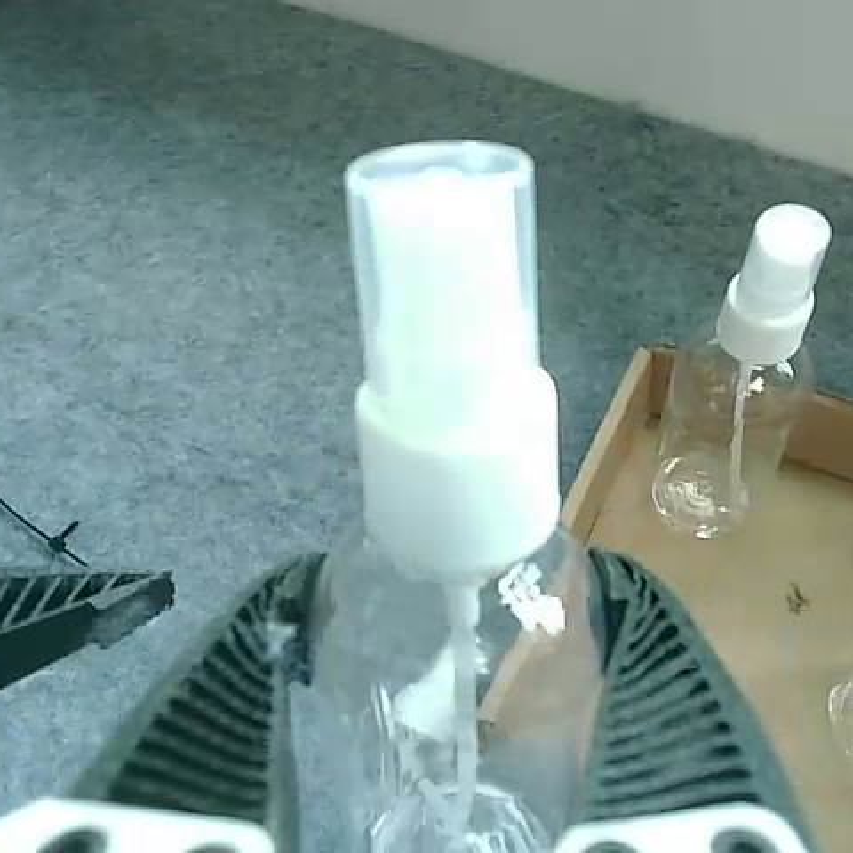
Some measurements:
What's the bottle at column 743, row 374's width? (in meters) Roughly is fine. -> 0.04 m
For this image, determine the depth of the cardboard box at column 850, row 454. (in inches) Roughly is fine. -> 12 in
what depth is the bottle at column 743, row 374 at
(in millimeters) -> 228 mm
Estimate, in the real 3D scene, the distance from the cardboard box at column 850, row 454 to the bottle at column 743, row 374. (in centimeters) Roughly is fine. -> 10 cm
